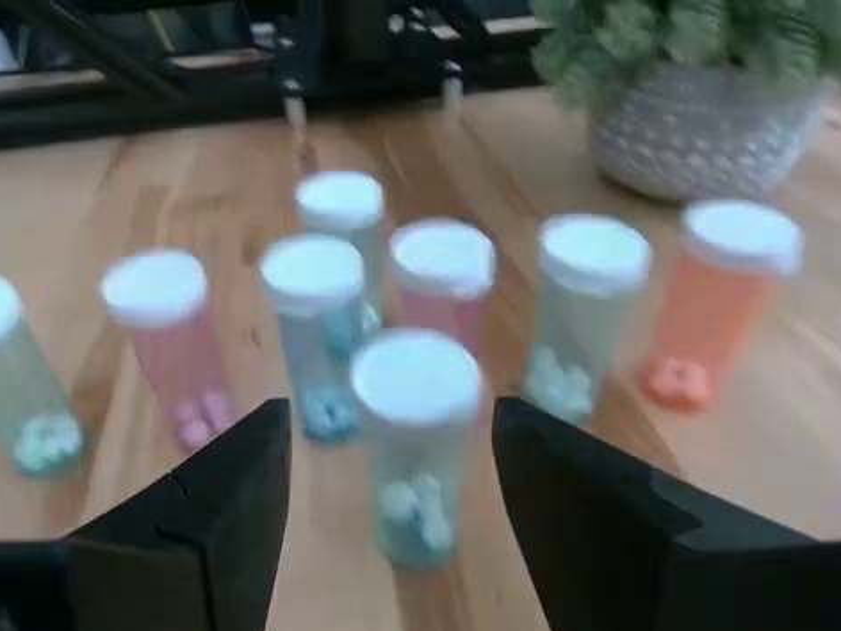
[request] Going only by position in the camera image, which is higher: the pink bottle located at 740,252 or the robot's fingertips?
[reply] The pink bottle located at 740,252
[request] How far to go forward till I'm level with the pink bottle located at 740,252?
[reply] 4.6 centimetres
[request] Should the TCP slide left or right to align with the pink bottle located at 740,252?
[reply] Right
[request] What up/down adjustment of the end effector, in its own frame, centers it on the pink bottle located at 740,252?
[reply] Up: 2.1 centimetres
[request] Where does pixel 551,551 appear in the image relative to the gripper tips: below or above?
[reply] Below
